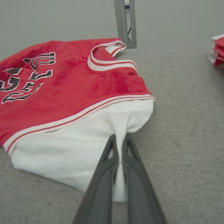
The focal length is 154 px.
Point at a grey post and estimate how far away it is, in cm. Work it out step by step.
Location: (124, 23)
Opposite edges: (116, 24), (136, 23)
Size in the image = √((136 − 116)² + (24 − 23)²) = 20 px
Real size ≈ 7.1 cm
Distance from the camera = focal length × real size / size in the image = 154 × 7.1 / 20 = 54.7 cm
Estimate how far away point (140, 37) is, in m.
0.594
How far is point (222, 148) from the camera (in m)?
0.132
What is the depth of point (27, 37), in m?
0.618
